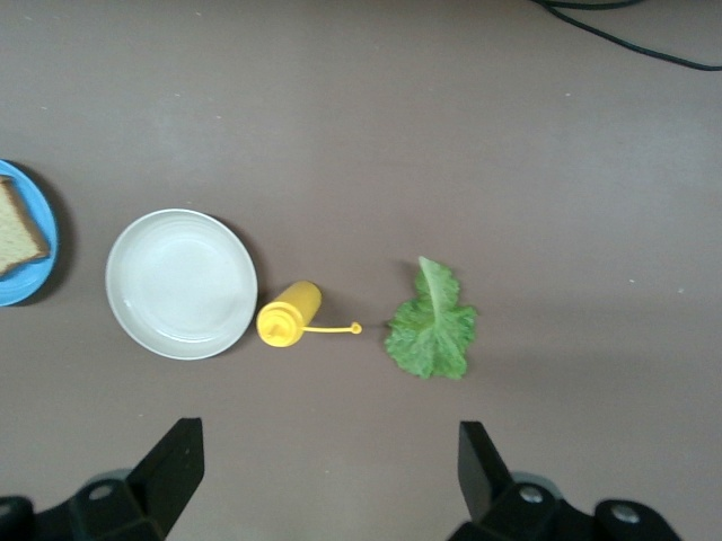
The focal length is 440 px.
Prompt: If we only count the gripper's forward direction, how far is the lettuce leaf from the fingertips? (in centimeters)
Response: Something like 39.3 cm.

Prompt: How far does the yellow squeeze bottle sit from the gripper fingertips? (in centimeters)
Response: The fingertips are 27.8 cm from the yellow squeeze bottle.

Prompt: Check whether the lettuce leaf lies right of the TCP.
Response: Yep

